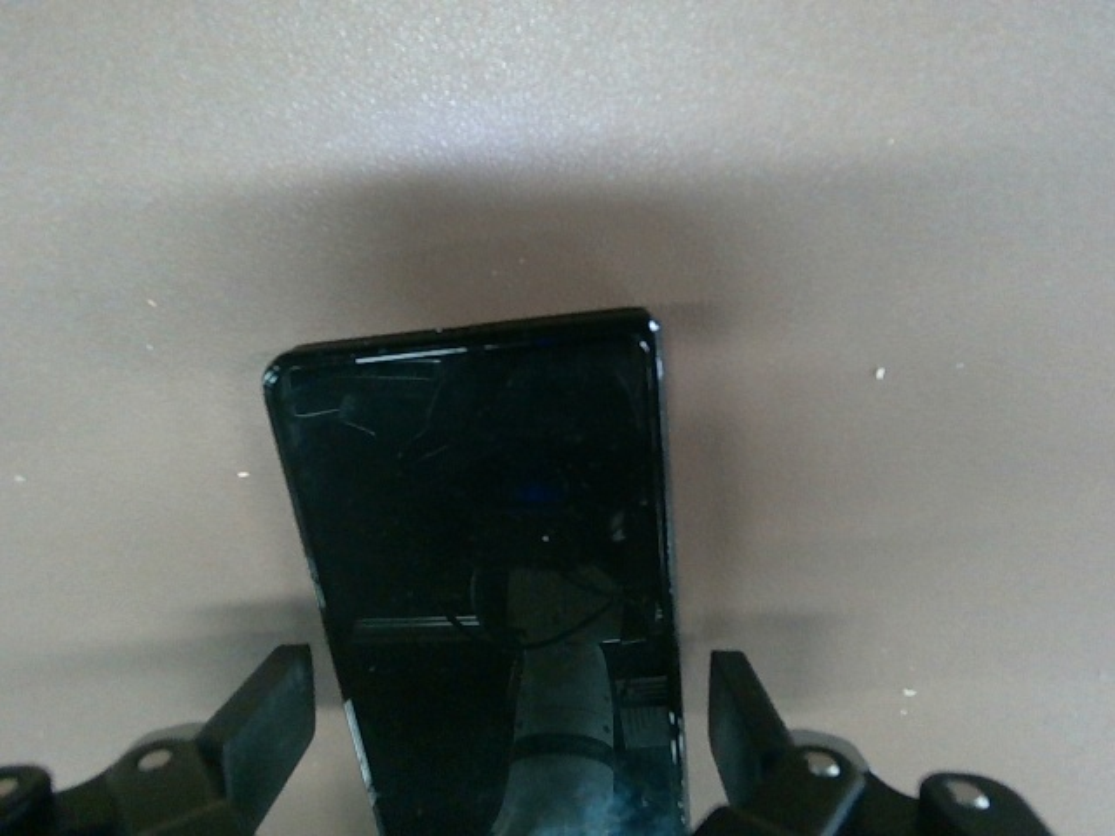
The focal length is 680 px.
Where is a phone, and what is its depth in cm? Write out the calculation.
Location: (478, 483)
Edges: (317, 592), (672, 570)
Span in the image = √((672 - 317)² + (592 - 570)²) = 356 px
Actual span ≈ 6.8 cm
Distance = focal length · actual span / span in the image = 680 · 6.8 / 356 = 13.0 cm
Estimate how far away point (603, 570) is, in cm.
12.6
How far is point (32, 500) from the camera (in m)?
0.136
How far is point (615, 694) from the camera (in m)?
0.135
